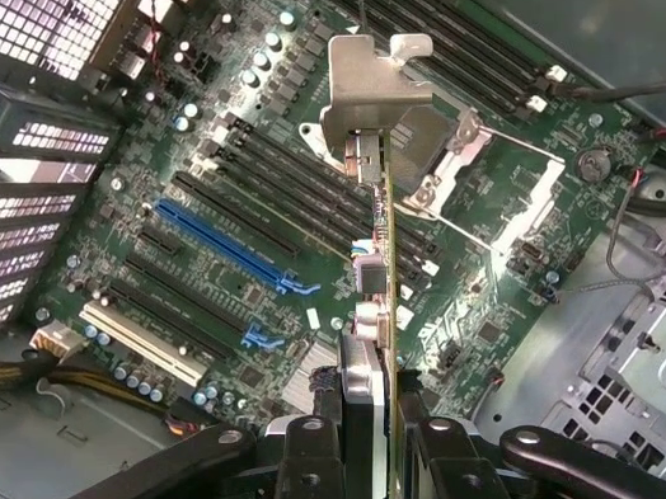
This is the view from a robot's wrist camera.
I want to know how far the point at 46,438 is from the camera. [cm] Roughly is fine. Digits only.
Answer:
26
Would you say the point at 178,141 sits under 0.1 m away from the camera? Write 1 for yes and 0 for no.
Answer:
0
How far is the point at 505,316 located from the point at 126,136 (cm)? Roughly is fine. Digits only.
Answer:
27
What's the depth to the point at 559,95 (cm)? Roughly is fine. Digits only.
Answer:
29
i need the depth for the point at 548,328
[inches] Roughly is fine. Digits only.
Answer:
13
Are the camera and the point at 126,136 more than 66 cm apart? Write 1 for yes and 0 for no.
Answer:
0
